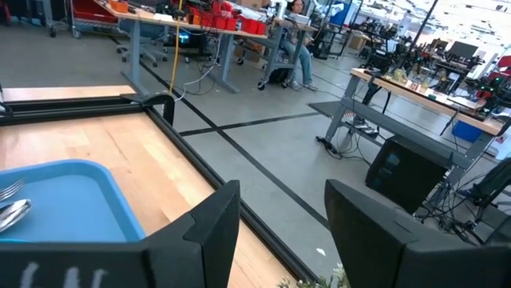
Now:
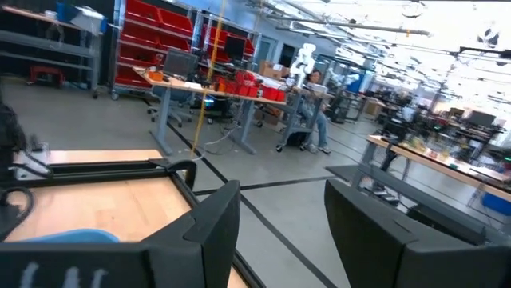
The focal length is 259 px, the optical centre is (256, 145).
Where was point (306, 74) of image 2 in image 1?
[288, 2]
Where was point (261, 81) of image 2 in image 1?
[239, 11]
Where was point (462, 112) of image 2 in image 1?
[445, 44]
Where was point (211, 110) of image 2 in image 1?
[188, 48]
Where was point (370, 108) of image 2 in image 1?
[355, 42]
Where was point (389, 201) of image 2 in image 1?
[368, 133]
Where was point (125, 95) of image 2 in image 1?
[89, 33]
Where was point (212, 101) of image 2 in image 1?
[187, 36]
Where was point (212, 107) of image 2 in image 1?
[188, 44]
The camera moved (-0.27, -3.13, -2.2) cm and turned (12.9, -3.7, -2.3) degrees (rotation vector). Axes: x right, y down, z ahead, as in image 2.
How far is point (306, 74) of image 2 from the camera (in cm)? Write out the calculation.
Same point in image 1: (288, 2)
Lens distortion: small
With the camera's turn undone = (288, 2) rotated by (-12.9, 3.7, 2.3) degrees = (306, 71)
Disparity in y = 71 − 74 = -3 px, too small to triangulate
Depth ≈ 355.1 cm
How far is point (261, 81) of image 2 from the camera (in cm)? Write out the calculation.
Same point in image 1: (239, 11)
Lens distortion: small
With the camera's turn undone = (239, 11) rotated by (-12.9, 3.7, 2.3) degrees = (260, 78)
Disparity in y = 78 − 81 = -3 px, too small to triangulate
Depth ≈ 312.4 cm
